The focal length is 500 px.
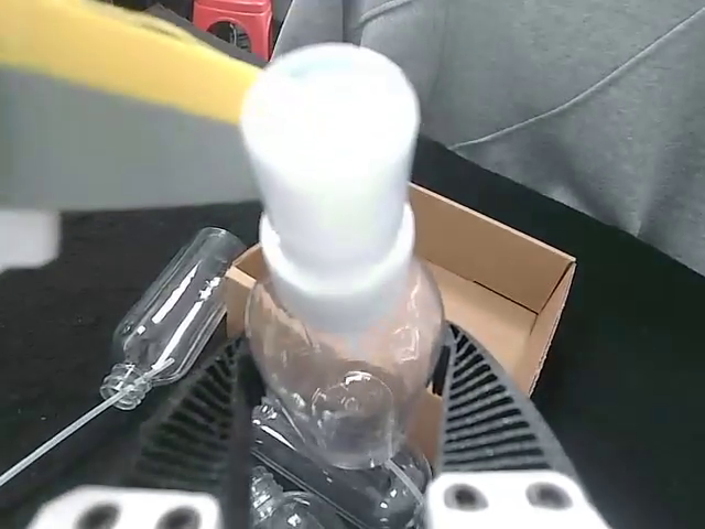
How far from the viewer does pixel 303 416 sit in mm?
118

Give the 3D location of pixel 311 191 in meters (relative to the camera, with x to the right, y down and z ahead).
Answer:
(-0.005, -0.009, 0.065)

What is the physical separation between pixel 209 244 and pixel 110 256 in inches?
3.23

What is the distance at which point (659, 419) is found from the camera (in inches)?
11.70

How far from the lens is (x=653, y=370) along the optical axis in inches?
12.83

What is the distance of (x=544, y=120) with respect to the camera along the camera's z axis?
0.428 m

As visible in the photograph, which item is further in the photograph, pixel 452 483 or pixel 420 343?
pixel 420 343

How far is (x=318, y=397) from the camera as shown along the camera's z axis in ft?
0.369

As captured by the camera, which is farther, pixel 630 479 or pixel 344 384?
pixel 630 479

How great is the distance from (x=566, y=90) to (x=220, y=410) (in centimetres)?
39.6

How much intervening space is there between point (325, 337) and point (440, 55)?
402 mm

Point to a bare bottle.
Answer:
[176,309]

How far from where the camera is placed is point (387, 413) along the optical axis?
11.7cm

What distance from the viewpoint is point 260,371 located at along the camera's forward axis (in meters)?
0.119

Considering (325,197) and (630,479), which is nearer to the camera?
(325,197)

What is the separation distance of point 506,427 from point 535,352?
20.3 centimetres

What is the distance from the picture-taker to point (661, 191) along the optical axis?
426 mm

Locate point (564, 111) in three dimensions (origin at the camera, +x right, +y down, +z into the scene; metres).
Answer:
(0.179, -0.121, 0.412)
